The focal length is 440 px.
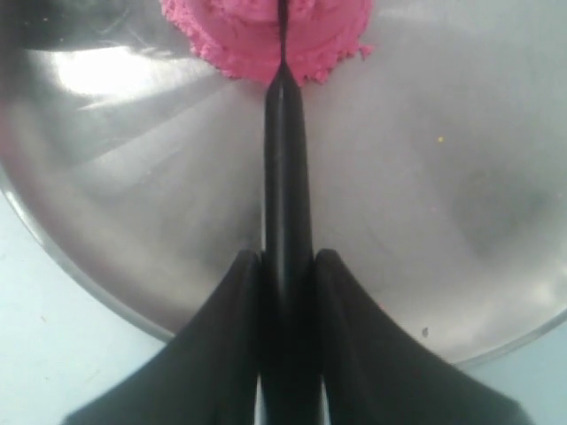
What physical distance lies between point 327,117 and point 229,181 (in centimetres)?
4.4

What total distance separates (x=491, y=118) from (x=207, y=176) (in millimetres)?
108

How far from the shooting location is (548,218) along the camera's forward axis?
0.162m

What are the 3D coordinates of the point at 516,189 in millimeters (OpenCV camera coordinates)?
(87, -1, 165)

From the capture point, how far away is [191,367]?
7.1 centimetres

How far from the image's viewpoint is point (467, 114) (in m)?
0.166

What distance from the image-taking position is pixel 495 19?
0.548 ft

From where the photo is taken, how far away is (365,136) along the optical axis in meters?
0.164

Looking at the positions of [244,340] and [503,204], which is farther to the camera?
[503,204]

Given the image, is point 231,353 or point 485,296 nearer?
point 231,353

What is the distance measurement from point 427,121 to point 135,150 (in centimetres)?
10.8

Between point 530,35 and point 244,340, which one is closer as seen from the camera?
point 244,340

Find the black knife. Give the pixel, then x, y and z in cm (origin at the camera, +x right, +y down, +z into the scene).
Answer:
(286, 176), at (0.1, -0.4, 12.4)

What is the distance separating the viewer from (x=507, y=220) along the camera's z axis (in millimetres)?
163

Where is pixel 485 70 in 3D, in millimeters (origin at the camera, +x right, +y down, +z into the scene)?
(77, -46, 167)

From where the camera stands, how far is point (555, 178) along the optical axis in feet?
0.540

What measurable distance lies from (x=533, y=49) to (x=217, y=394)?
0.555 ft

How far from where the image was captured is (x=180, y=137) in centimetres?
15.7
